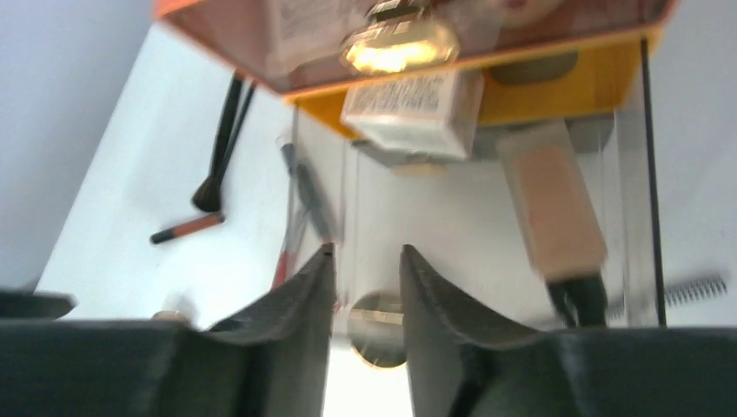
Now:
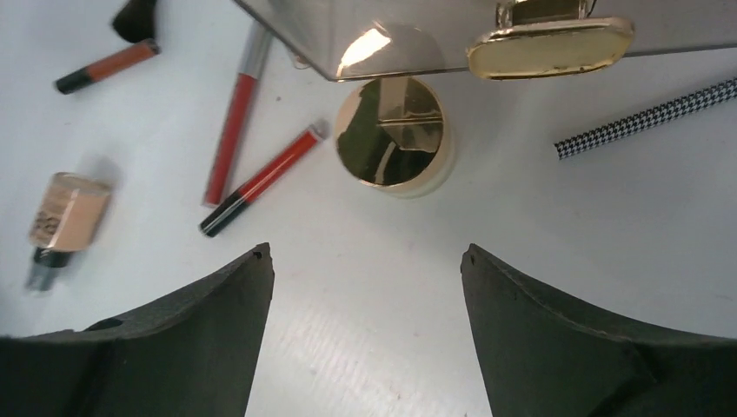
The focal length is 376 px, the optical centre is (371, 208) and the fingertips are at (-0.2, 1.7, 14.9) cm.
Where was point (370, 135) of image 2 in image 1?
[371, 330]
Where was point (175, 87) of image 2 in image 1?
[235, 248]
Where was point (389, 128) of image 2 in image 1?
[382, 326]
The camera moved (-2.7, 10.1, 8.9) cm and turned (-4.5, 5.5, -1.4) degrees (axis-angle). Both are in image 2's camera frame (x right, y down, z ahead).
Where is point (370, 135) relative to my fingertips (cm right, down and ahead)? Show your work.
In image 1: (371, 330)
Lens distortion: small
With the camera's turn undone = (371, 330) rotated by (4.5, -5.5, 1.4) degrees = (333, 298)
Disparity in y = 298 − 135 = 163 px
Pixels from centre = 298 − 208 = 90 px
Depth = (focal length × move down − pixels from centre × move ahead) ÷ disparity = (376 × 10.1 − 90 × 8.9) ÷ 163 = (3797.6 − 801) ÷ 163 = 2996.6 ÷ 163 = 18.4 cm
Right of the camera = (x − centre x) × depth ÷ focal length = (370 − 371) × 18.4 ÷ 376 = 0.0 cm
Down from the camera = (y − centre y) × depth ÷ focal length = (135 − 208) × 18.4 ÷ 376 = -3.6 cm
Offset = (right, down, depth) − fingertips = (0.0, -3.6, 18.4) − (-0.2, 1.7, 14.9) = (0.2, -5.3, 3.5) cm
Would closing now pinch that exact spot? no
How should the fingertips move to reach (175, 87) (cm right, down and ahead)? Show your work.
In image 1: (235, 248)
Lens distortion: small
With the camera's turn undone = (235, 248) rotated by (4.5, -5.5, 1.4) degrees = (193, 215)
Disparity in y = 215 − 87 = 128 px
Pixels from centre = 215 − 208 = 7 px
Depth = (focal length × move down − pixels from centre × move ahead) ÷ disparity = (376 × 10.1 − 7 × 8.9) ÷ 128 = (3797.6 − 62.3) ÷ 128 = 3735.3 ÷ 128 = 29.2 cm
Right of the camera ≈ -15.4 cm
Down from the camera ≈ -9.5 cm
Offset = (right, down, depth) − fingertips = (-15.4, -9.5, 29.2) − (-0.2, 1.7, 14.9) = (-15.2, -11.2, 14.3) cm
Would closing now pinch that exact spot? no
